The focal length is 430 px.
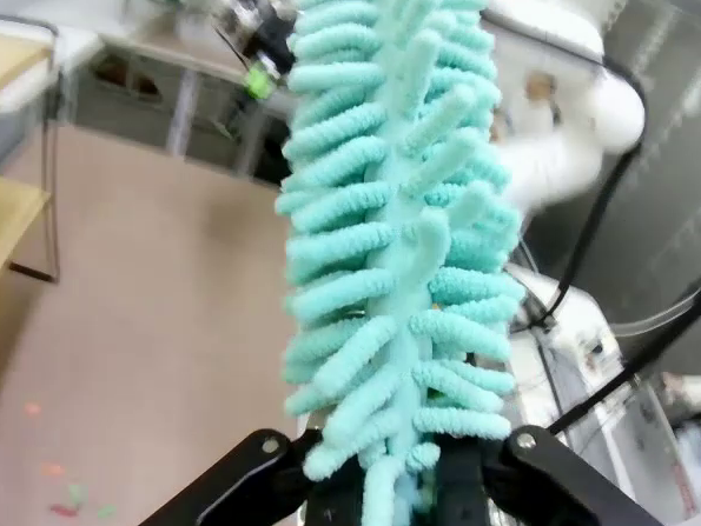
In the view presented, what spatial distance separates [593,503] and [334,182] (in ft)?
0.352

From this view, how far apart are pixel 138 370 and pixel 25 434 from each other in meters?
0.178

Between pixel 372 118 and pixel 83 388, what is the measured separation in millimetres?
505

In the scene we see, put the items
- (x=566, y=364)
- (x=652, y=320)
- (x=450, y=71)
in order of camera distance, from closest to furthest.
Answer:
1. (x=450, y=71)
2. (x=566, y=364)
3. (x=652, y=320)

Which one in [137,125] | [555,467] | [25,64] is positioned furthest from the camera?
[137,125]

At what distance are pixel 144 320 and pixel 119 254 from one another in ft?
0.426

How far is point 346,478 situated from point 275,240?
2.326 ft

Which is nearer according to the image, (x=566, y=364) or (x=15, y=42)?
(x=15, y=42)

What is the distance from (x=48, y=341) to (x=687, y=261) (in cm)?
256.4

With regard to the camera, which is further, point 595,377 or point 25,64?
point 595,377

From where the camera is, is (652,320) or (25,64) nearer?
(25,64)

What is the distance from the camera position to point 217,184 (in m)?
0.829

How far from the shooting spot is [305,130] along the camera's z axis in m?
0.120

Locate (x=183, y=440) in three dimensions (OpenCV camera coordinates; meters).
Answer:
(-0.202, 0.216, 0.459)

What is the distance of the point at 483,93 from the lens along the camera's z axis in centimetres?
12.1

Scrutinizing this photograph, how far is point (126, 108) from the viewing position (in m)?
2.462

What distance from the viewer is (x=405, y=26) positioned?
117 millimetres

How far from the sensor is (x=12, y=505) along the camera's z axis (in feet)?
0.966

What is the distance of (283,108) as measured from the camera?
1619 millimetres

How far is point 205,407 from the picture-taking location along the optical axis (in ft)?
1.660

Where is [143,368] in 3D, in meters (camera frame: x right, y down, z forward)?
(-0.269, 0.138, 0.499)

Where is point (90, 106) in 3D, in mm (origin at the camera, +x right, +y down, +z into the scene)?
(-1711, -1038, 2312)

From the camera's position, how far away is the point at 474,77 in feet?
0.403
